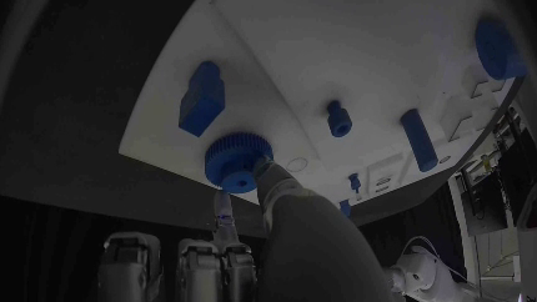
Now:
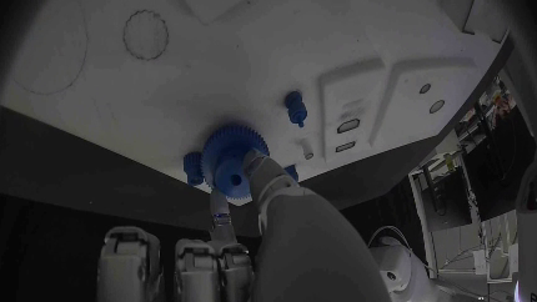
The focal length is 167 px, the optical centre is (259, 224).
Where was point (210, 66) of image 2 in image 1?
[319, 171]
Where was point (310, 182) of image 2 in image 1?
[357, 206]
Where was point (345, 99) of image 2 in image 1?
[381, 173]
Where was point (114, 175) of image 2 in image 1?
[237, 210]
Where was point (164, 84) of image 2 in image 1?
[295, 178]
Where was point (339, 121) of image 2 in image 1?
[377, 181]
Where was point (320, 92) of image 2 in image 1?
[367, 172]
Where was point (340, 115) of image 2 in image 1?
[378, 179]
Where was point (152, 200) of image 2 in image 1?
[251, 222]
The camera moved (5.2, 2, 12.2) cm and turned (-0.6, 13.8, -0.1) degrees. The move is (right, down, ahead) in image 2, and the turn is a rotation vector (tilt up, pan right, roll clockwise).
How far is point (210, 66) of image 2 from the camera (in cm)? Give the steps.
Match in image 1: (319, 171)
Lens distortion: too large to triangulate
Depth ≈ 7.7 cm
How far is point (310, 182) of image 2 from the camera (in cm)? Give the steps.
Match in image 1: (357, 206)
Lens distortion: too large to triangulate
Depth ≈ 28.7 cm
